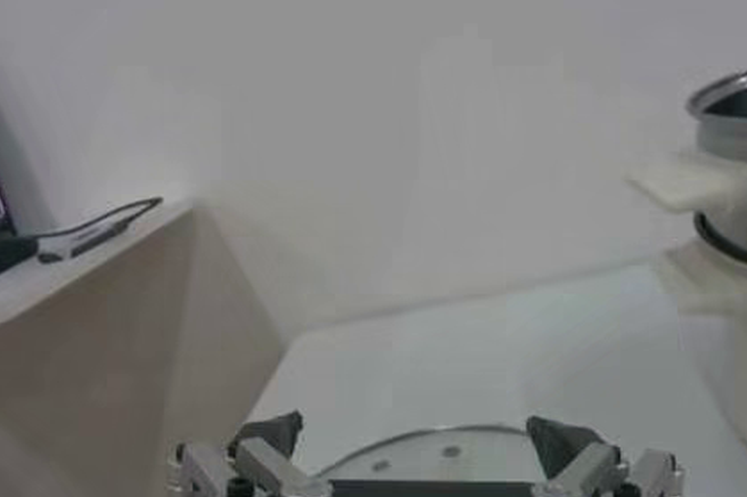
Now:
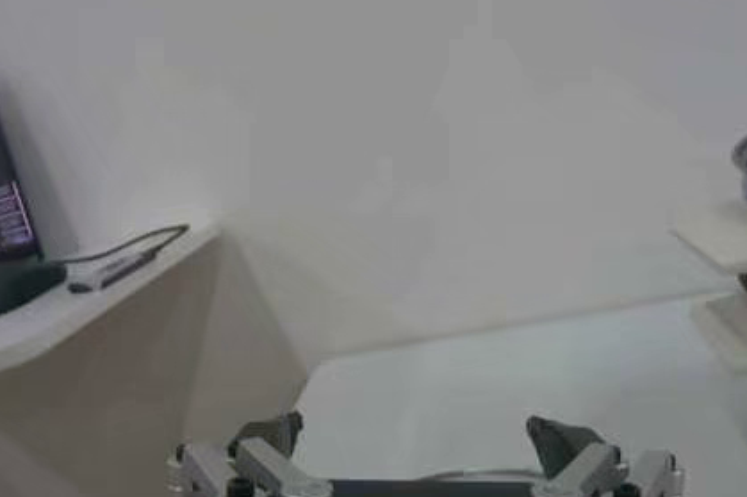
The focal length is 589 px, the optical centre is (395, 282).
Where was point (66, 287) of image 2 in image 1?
[37, 258]
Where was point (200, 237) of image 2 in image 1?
[174, 210]
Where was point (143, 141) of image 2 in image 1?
[114, 114]
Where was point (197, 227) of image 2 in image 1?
[170, 199]
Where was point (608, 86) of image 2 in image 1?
[577, 50]
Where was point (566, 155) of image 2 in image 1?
[536, 121]
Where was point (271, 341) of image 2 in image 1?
[249, 313]
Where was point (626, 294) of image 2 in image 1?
[598, 259]
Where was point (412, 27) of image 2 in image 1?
out of view
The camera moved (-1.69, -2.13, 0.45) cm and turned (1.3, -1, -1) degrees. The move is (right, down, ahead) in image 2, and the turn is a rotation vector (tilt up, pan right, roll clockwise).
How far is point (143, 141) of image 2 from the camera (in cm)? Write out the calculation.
Same point in image 1: (114, 114)
Lens distortion: small
With the camera's turn undone = (114, 114) rotated by (-1.3, 1, 1) degrees = (131, 125)
Shift in y = 125 - 141 = -16 px
Pixels from centre = 125 - 282 = -157 px
Depth = (focal length × move down - pixels from centre × move ahead) / shift = (589 × (-2.13) - (-157) × 0.45) / (-16) = (-1254.57 - (-70.65)) / (-16) = -1183.92 / (-16) = 74.0 cm
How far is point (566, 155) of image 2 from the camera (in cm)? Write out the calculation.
Same point in image 1: (536, 121)
Lens distortion: small
With the camera's turn undone = (536, 121) rotated by (-1.3, 1, 1) degrees = (549, 137)
Shift in y = 137 - 155 = -18 px
Pixels from centre = 137 - 282 = -145 px
Depth = (focal length × move down - pixels from centre × move ahead) / shift = (589 × (-2.13) - (-145) × 0.45) / (-18) = (-1254.57 - (-65.25)) / (-18) = -1189.32 / (-18) = 66.1 cm
